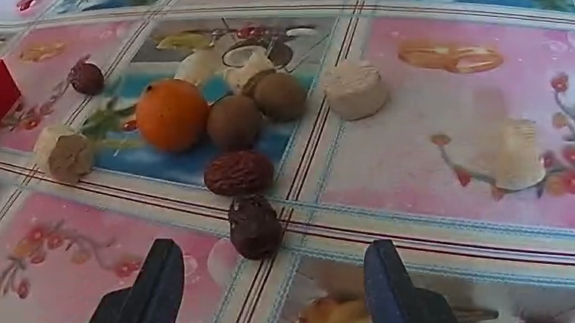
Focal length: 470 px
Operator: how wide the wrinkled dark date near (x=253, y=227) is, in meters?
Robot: 0.019 meters, roughly.
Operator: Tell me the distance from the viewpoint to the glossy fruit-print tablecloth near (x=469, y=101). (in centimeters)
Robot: Depth: 19.6 centimeters.
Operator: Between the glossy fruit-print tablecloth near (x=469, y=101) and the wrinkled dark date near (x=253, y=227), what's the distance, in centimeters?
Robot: About 11.2 centimeters, straight-line.
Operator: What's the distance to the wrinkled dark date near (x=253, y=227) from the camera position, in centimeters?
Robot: 15.7 centimeters.
